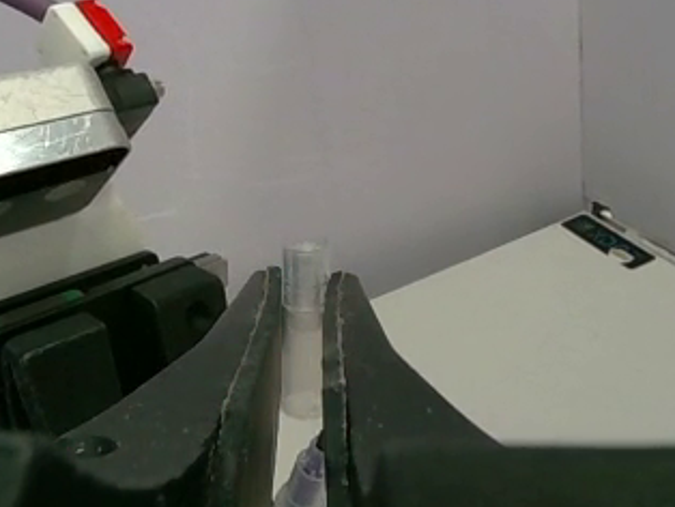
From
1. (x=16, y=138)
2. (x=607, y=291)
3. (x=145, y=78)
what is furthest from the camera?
(x=607, y=291)

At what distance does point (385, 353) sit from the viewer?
0.107m

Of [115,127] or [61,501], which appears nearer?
[61,501]

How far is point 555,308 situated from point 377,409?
0.729m

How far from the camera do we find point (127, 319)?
0.219 meters

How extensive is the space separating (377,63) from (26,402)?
24.90 inches

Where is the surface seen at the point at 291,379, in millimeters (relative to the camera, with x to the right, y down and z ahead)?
(-8, 22, 148)

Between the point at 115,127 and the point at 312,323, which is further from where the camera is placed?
the point at 115,127

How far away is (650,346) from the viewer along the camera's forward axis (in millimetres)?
725

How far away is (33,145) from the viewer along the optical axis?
0.177 m

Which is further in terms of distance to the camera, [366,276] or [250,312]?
[366,276]

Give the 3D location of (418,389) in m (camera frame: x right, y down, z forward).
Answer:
(0.009, 0.015, 0.095)

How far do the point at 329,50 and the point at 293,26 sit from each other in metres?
0.043

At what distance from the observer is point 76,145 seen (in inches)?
7.15

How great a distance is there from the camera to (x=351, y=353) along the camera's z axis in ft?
0.352

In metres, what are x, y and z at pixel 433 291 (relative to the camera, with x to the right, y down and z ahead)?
(0.095, 0.036, 0.840)

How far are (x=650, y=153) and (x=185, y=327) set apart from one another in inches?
28.58

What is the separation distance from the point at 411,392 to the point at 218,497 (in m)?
0.024

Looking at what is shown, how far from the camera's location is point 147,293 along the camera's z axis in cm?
21.5

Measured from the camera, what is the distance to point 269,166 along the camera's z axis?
780mm

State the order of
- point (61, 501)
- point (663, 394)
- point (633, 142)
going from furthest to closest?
point (633, 142), point (663, 394), point (61, 501)

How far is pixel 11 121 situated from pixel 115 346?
67 millimetres

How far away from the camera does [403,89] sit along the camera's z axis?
0.802 meters
